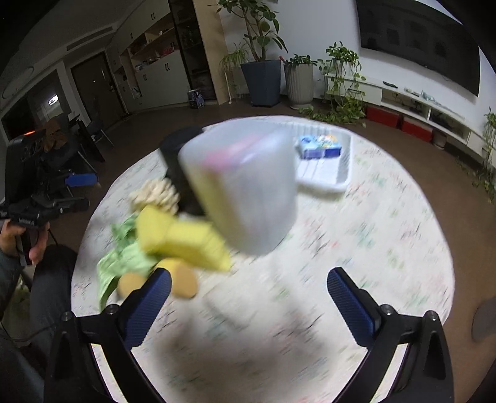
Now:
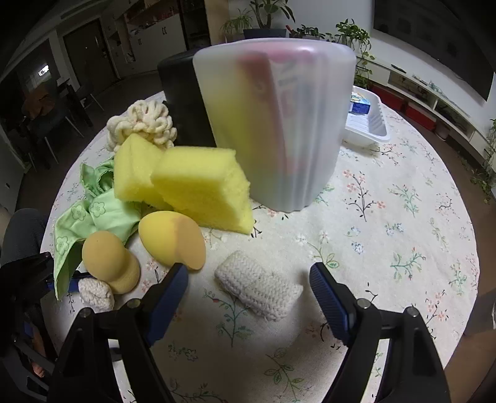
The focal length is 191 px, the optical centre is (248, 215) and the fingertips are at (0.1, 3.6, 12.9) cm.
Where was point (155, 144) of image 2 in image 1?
[163, 211]
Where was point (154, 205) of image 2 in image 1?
[165, 254]
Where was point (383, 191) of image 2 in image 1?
[339, 231]
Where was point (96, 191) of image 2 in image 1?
[123, 241]
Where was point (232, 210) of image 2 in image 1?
[213, 260]
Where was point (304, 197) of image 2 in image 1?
[265, 247]
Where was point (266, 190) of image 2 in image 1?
[239, 242]
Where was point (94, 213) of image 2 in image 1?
[124, 258]
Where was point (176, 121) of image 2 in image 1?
[178, 188]
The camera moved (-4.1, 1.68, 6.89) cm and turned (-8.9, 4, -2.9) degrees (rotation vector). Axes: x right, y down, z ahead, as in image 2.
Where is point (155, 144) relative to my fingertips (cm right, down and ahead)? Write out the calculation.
In image 1: (163, 211)
Lens distortion: too large to triangulate
Depth by eye ≈ 14.6 cm
Right of the camera ≈ -8.3 cm
Down from the camera ≈ -6.3 cm
From the fingertips = (right, down, depth) - fingertips = (-8.3, -6.3, 14.6) - (0.1, 3.6, 12.9) = (-8.4, -9.9, 1.7) cm
Is that point where the fingertips would close? no
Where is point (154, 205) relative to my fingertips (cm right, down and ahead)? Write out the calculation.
In image 1: (165, 254)
Lens distortion: too large to triangulate
Depth by eye ≈ 13.9 cm
Right of the camera ≈ -7.5 cm
Down from the camera ≈ -0.8 cm
From the fingertips = (right, down, depth) - fingertips = (-7.5, -0.8, 13.9) - (0.1, 3.6, 12.9) = (-7.6, -4.4, 1.0) cm
Is that point where the fingertips would close? no
